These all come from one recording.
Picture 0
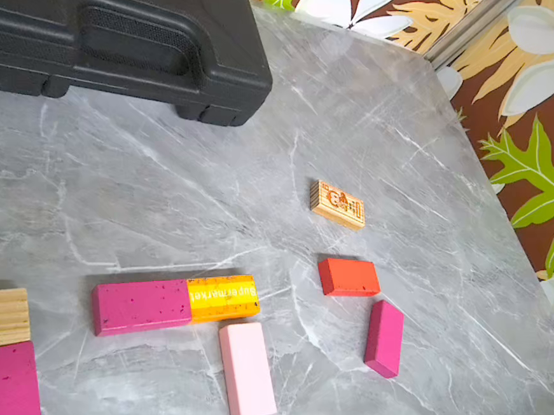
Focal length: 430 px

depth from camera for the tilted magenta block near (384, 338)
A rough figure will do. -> Approximately 387 mm.
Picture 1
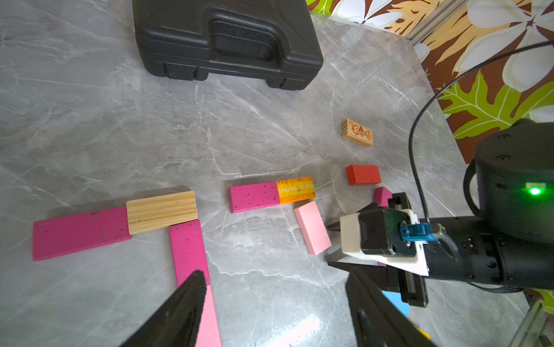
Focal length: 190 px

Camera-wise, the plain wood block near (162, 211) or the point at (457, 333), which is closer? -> The plain wood block near (162, 211).
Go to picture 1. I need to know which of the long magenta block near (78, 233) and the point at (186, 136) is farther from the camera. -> The point at (186, 136).
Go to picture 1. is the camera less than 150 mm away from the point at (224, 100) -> Nope.
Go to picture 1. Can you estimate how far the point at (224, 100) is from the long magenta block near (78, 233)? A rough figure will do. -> Approximately 199 mm.
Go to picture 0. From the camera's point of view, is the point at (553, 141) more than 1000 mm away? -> Nope.
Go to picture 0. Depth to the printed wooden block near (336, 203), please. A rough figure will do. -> Approximately 430 mm.
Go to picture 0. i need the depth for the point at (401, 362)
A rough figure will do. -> Approximately 406 mm.
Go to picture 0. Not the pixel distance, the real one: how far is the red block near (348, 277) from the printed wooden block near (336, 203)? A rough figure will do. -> Approximately 74 mm.
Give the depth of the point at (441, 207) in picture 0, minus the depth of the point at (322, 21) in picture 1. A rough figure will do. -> 156 mm.
